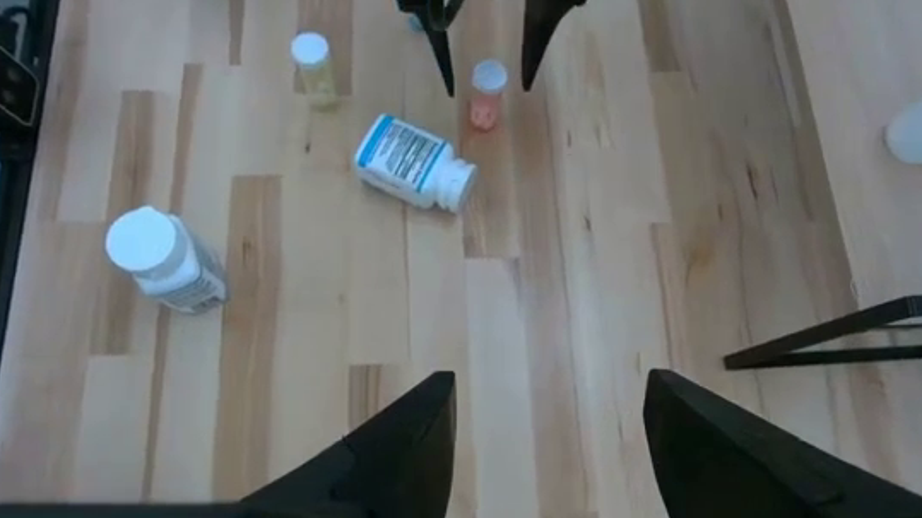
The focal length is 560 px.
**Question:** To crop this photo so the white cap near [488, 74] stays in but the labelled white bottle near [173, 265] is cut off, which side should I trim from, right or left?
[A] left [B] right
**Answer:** A

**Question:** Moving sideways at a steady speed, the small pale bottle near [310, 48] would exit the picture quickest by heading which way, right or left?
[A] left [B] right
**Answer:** A

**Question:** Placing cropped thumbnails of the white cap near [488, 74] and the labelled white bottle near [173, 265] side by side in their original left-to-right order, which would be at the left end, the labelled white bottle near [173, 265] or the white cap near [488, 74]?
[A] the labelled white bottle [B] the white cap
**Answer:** A

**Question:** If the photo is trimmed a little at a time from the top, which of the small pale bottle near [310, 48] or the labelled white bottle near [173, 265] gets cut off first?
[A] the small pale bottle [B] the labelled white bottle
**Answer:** A

